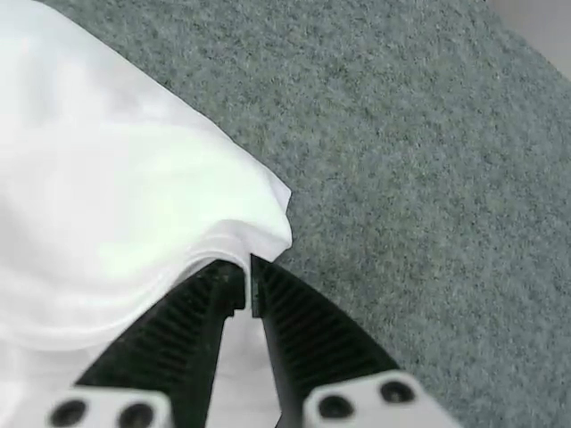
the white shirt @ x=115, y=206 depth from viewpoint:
16.9 cm.
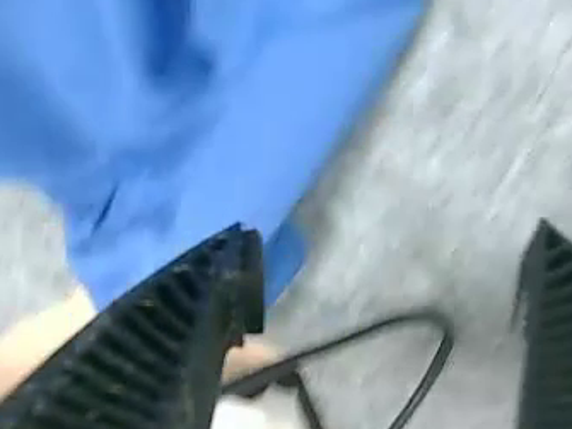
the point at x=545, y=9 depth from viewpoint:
19.1 cm.
